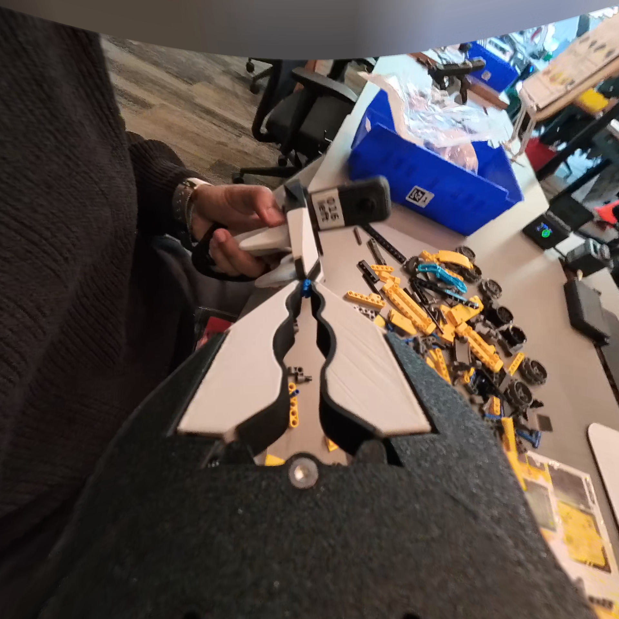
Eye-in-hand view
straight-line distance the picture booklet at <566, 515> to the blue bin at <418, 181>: 48.5 cm.
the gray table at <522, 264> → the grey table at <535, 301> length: 9.7 cm.
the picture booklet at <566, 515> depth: 28.5 cm.
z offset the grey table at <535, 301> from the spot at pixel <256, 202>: 26.4 cm.
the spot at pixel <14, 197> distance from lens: 12.7 cm.
